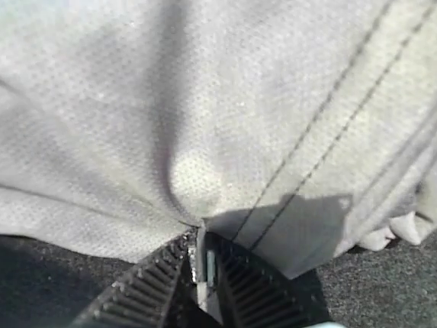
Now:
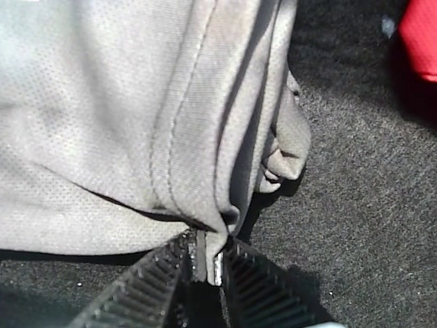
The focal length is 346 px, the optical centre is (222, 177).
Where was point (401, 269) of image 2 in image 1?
out of view
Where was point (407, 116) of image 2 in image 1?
out of view
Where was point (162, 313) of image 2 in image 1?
on the gripper
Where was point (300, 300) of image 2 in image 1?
on the gripper
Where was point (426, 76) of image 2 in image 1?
out of view
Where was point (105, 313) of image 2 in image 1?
on the gripper
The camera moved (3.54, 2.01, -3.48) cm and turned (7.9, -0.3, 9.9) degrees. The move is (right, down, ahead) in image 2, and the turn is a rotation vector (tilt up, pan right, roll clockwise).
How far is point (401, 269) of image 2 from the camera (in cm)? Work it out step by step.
Same point in image 1: out of view, so can't triangulate
Depth by eye ≈ 16.4 cm
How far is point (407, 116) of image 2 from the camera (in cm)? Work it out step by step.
Same point in image 1: out of view, so can't triangulate
Depth by eye ≈ 14.7 cm
